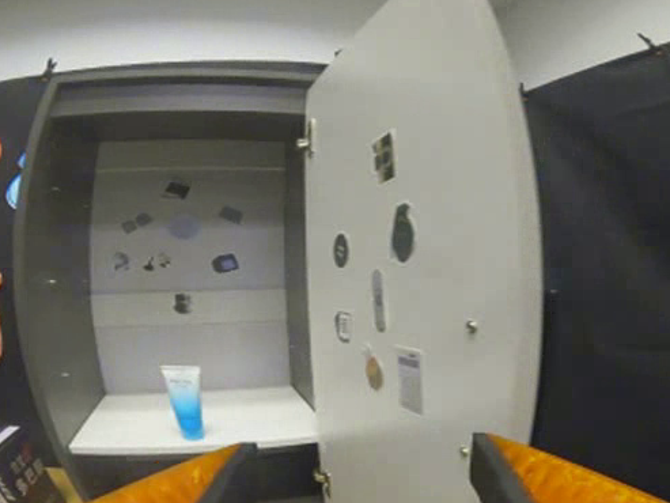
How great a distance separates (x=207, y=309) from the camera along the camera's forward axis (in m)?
0.83

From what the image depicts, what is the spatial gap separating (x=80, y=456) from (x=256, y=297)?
1.588 feet

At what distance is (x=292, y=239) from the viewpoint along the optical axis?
32.63 inches

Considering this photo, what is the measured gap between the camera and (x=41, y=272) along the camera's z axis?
523mm

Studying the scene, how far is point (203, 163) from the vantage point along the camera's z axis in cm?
86.2

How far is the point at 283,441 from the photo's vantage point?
22.46 inches

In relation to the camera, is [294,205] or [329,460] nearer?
[329,460]

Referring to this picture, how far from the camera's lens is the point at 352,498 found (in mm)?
492

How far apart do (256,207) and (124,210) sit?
0.27 metres

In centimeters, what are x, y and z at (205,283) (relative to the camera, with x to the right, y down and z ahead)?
(-25.2, 6.7, 84.0)

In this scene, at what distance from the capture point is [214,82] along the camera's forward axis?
62.6 centimetres

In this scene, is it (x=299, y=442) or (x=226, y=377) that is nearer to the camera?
(x=299, y=442)

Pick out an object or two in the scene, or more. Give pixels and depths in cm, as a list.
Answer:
- grey cabinet [56,265]: 58.4 cm

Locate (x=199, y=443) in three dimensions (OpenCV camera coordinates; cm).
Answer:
(-19.4, 30.0, 54.4)

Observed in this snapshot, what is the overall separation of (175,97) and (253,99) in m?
0.12

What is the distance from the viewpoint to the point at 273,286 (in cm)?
88.0

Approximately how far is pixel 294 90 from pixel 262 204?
302 mm

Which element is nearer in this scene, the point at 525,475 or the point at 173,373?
the point at 525,475
